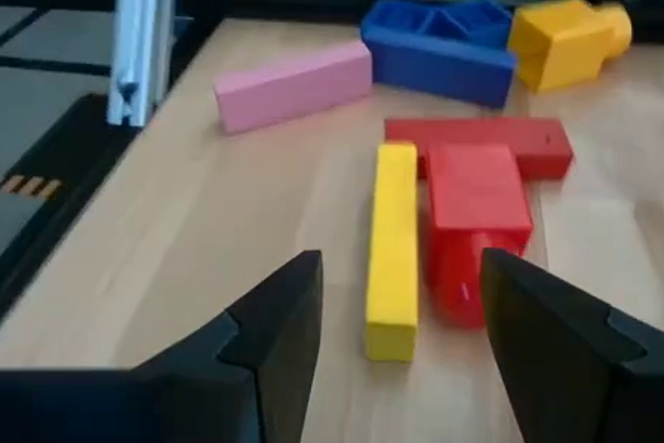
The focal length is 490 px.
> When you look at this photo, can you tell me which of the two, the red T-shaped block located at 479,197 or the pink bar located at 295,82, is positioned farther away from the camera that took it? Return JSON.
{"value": "pink bar"}
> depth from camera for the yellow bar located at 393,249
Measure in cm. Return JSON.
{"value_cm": 14.1}
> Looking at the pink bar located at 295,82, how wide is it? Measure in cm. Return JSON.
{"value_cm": 2.7}
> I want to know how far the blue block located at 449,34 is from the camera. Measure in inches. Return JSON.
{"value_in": 9.6}
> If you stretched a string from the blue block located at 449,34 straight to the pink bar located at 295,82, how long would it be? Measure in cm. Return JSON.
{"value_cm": 8.4}
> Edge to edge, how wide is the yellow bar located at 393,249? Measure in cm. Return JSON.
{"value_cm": 1.5}
